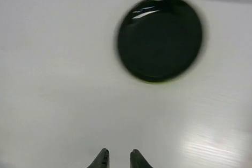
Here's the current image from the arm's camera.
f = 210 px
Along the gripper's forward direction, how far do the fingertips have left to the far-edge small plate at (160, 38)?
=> 24.9 cm
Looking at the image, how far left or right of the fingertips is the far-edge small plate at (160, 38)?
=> 7.1 cm to the right
